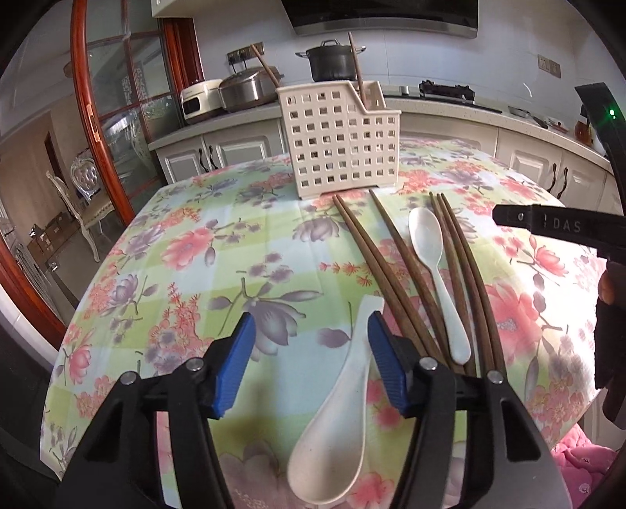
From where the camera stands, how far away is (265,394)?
13.3 centimetres

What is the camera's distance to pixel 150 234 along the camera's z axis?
320mm

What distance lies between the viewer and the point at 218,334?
171 millimetres

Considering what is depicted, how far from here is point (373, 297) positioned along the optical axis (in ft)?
0.577

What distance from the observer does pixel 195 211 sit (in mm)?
346

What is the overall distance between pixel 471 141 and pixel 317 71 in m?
0.636

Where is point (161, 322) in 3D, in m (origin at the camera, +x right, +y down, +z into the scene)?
(-0.137, 0.059, 0.184)

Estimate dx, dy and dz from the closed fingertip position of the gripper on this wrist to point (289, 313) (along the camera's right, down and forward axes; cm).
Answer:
(-1.7, 0.7, 4.9)

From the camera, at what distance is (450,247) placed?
20.3 cm

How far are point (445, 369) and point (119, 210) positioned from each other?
1431 mm

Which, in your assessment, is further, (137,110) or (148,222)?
(137,110)

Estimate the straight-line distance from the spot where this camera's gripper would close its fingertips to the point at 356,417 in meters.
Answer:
0.064

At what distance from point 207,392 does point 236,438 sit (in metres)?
0.081

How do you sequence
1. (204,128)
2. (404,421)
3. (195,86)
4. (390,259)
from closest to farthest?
(404,421), (390,259), (204,128), (195,86)

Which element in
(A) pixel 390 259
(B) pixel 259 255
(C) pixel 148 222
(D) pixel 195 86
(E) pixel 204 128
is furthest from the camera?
(D) pixel 195 86

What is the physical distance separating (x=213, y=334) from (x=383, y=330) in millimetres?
134

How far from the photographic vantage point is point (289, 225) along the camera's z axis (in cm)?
27.1

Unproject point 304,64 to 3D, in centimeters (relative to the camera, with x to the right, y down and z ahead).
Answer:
(-4.0, -104.9, 100.4)

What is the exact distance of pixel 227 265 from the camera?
23.2cm

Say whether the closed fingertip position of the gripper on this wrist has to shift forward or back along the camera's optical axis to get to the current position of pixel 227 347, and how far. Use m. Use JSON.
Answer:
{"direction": "back", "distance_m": 0.045}

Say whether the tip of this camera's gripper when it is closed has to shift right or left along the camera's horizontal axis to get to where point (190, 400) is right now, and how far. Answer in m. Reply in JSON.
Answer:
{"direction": "left", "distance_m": 0.035}

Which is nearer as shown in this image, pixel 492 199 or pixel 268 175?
pixel 492 199

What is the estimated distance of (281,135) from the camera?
78.1 centimetres

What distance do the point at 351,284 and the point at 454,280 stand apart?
3.48 inches

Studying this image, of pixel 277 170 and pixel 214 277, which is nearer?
pixel 214 277

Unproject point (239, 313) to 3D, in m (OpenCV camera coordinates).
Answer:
(-0.058, 0.045, 0.185)
